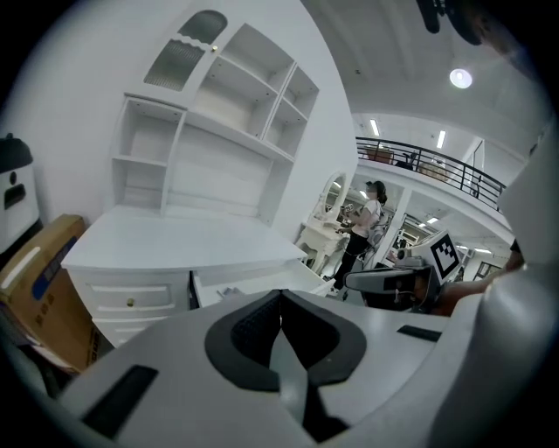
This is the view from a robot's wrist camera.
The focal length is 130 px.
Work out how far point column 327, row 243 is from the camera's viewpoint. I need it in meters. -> Around 1.432 meters
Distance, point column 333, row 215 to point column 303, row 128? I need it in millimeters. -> Around 1589 millimeters
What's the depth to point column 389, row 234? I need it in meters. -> Around 2.955 meters
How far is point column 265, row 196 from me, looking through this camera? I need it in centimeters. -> Around 107.3 centimeters
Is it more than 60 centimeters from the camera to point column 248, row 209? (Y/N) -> Y
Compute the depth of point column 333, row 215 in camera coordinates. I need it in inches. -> Around 83.2 inches
